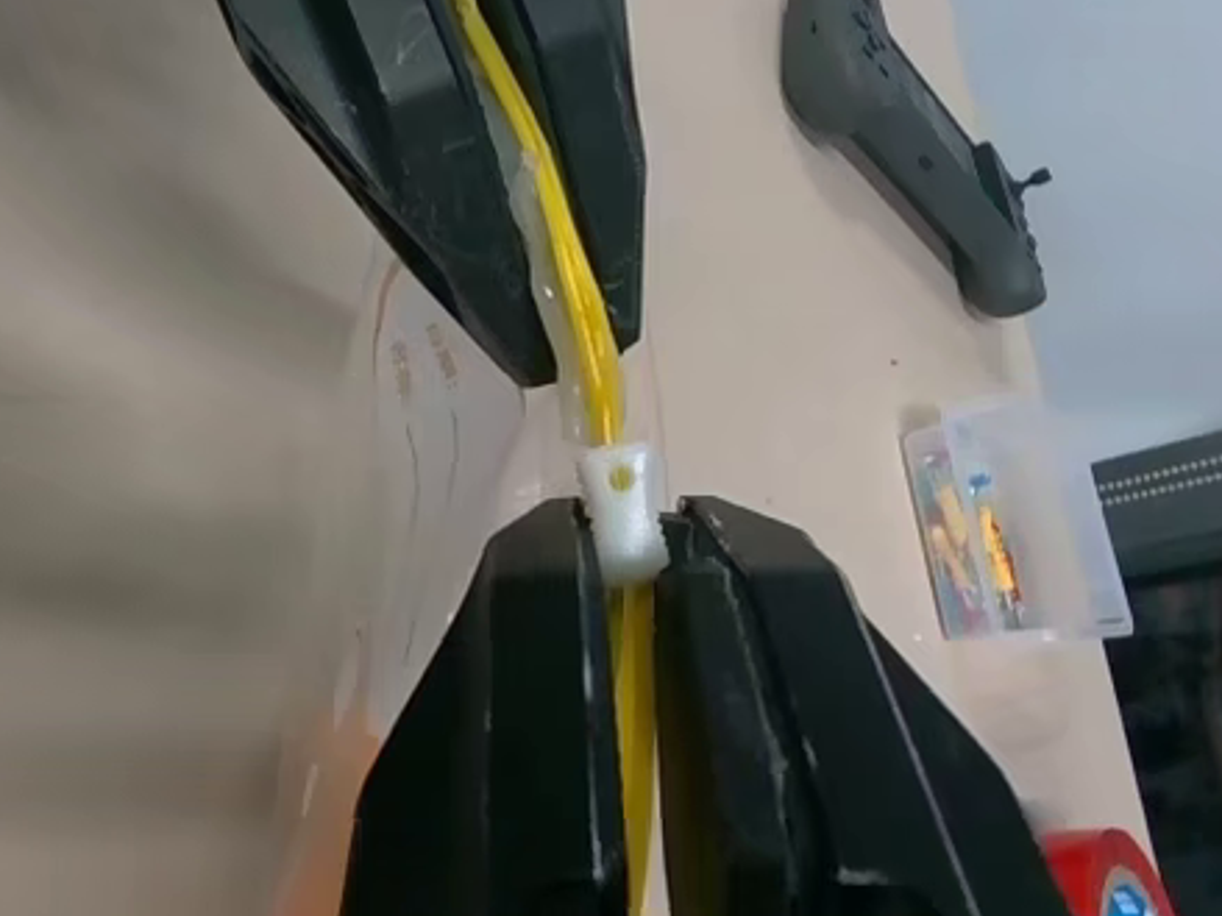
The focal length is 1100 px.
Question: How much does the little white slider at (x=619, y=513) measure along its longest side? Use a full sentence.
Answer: The physical length of the little white slider at (x=619, y=513) comes to roughly 0.011 metres.

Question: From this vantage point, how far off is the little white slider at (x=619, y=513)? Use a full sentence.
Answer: From where the picture was taken, the little white slider at (x=619, y=513) is about 0.087 metres away.

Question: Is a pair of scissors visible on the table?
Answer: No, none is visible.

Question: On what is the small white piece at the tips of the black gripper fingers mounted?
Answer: On the yellow strand

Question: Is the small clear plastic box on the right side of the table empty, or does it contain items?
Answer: The box contains several small colourful items.

